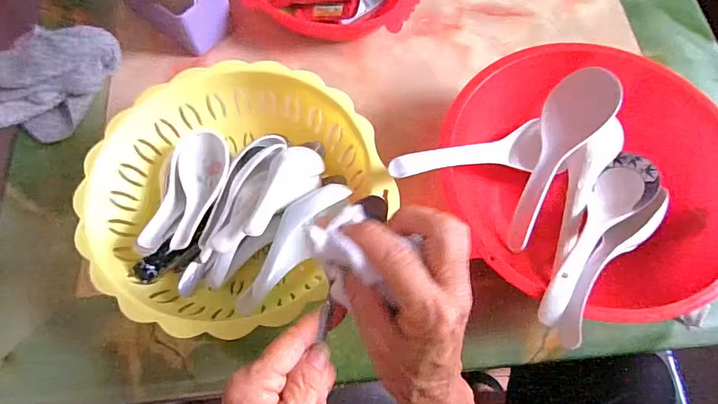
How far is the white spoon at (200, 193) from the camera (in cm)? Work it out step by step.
Edge pixels: (193, 131), (186, 248)
Physical size across the line of sight ~ 10.1 cm
Apparent size = sqrt((193 - 186)**2 + (248 - 131)**2) = 117 px
Focal length ~ 450 px
Depth = focal length * physical size / apparent size = 450 * 10.1 / 117 = 38.8 cm
